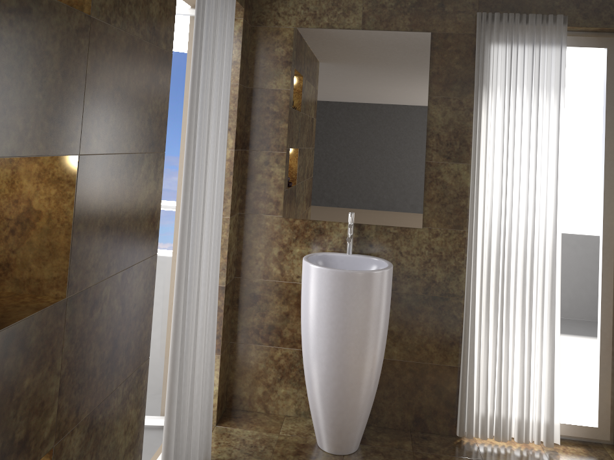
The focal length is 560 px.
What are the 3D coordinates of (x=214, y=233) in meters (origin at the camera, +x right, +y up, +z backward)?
(-0.42, -0.01, -2.61)

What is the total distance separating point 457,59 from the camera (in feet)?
9.69

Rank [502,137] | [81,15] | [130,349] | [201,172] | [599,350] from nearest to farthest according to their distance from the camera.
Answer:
[81,15]
[130,349]
[201,172]
[502,137]
[599,350]

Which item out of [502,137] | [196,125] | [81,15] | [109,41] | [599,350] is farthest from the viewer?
[599,350]

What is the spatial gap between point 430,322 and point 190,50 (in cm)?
194

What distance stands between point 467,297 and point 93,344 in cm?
203

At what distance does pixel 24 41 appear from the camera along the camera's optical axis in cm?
112

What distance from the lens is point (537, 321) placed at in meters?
3.10

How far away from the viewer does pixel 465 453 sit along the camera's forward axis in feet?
10.2

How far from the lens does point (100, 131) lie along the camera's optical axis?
1.50 metres

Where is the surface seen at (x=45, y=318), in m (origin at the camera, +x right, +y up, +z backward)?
(-0.61, -0.20, -1.38)

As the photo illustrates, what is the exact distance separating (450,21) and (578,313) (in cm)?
374

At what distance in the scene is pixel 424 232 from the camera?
10.2 ft

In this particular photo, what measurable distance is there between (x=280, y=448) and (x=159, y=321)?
860 mm

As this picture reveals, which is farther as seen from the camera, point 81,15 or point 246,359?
point 246,359

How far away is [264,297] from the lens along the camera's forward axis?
3276mm

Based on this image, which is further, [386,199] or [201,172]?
[386,199]

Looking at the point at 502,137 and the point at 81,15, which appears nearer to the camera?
the point at 81,15

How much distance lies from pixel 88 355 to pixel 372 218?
5.96 ft

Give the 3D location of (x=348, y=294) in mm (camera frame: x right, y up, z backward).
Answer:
(194, -290, -2757)

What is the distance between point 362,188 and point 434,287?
648 mm

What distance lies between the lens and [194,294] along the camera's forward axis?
2362mm

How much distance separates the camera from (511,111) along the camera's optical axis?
2948mm
